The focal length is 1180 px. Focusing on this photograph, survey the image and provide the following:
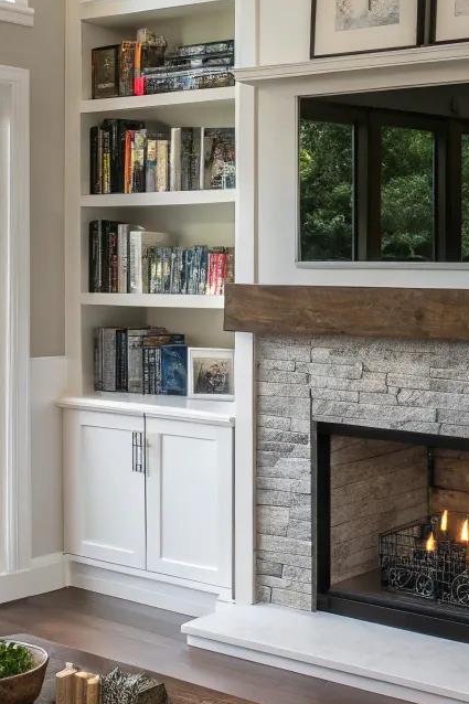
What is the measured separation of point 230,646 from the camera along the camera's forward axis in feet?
13.7

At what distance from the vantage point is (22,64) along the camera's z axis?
4865 millimetres

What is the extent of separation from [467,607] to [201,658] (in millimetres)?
933

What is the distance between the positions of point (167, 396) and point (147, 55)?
4.71 ft

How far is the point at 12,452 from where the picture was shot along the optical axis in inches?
194

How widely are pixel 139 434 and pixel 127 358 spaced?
0.44m

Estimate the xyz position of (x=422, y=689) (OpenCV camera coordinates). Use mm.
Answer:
(580, 1031, 3705)

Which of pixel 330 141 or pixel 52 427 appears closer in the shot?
pixel 330 141

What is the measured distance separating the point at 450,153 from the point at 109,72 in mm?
1810

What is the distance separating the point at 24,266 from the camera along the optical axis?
491 centimetres

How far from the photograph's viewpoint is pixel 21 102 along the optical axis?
486 cm

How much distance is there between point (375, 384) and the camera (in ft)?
13.5

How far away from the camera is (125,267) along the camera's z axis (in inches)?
199

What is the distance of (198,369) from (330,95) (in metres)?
1.30

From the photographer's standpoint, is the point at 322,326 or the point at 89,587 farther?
the point at 89,587

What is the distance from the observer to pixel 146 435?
4.80 m

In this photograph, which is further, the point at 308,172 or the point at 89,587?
the point at 89,587

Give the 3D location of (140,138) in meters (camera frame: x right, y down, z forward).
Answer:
(-0.39, -0.90, 4.96)

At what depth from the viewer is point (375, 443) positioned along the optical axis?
4443 mm

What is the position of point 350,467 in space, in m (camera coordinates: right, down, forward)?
(0.43, 0.42, 4.43)

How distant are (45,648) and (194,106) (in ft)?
9.36
